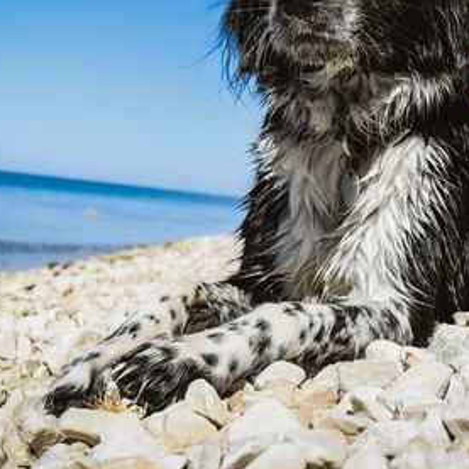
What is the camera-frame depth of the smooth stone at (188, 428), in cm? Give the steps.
Edge pixels: (172, 407), (212, 437)
True size parallel to the image plane ≈ 2.8 cm
Size in the image = √((212 − 172)² + (437 − 407)²) = 50 px
Focal length ≈ 900 px
Distance = focal length × true size / size in the image = 900 × 2.8 / 50 = 50.4 cm
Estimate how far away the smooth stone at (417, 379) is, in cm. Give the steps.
Edge pixels: (396, 379), (448, 385)
True size parallel to the image plane ≈ 3.1 cm
Size in the image = √((448 − 396)² + (385 − 379)²) = 52 px
Distance = focal length × true size / size in the image = 900 × 3.1 / 52 = 53.7 cm
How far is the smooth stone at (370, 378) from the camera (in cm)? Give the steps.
Edge pixels: (338, 377), (402, 371)
True size parallel to the image plane ≈ 4.0 cm
Size in the image = √((402 − 338)² + (377 − 371)²) = 64 px
Distance = focal length × true size / size in the image = 900 × 4.0 / 64 = 56.2 cm
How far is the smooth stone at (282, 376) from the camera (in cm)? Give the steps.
Edge pixels: (253, 379), (305, 374)
True size parallel to the image plane ≈ 3.3 cm
Size in the image = √((305 − 253)² + (379 − 374)²) = 52 px
Distance = focal length × true size / size in the image = 900 × 3.3 / 52 = 57.1 cm
